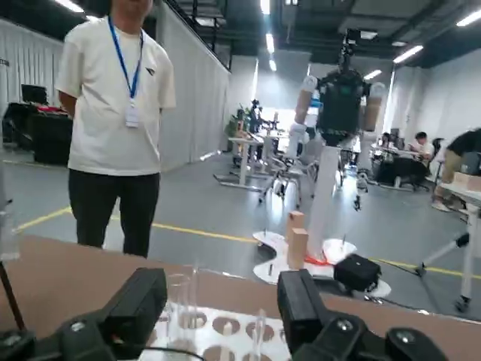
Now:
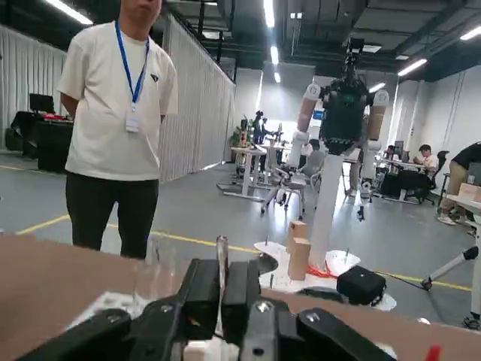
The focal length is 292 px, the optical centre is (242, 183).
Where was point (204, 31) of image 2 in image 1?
[198, 19]
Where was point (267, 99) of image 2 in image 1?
[262, 87]
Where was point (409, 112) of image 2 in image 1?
[405, 99]
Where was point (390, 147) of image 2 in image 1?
[386, 134]
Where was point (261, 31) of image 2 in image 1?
[256, 18]
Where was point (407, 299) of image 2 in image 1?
[401, 285]
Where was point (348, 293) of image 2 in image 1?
[344, 280]
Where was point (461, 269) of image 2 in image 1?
[453, 255]
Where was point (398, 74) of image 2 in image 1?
[394, 61]
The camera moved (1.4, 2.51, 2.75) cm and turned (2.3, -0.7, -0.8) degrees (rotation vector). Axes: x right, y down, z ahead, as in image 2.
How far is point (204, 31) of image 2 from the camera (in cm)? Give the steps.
Same point in image 1: (198, 19)
Lens distortion: small
With the camera's turn undone = (198, 19) rotated by (-2.3, 0.7, 0.8) degrees = (205, 34)
Parallax in y = 34 - 31 = 3 px, too small to triangulate
Depth ≈ 687.0 cm
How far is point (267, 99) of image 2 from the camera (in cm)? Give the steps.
Same point in image 1: (262, 87)
Lens distortion: small
With the camera's turn undone = (262, 87) rotated by (-2.3, 0.7, 0.8) degrees = (267, 100)
Parallax in y = 100 - 99 = 1 px, too small to triangulate
Depth ≈ 705.6 cm
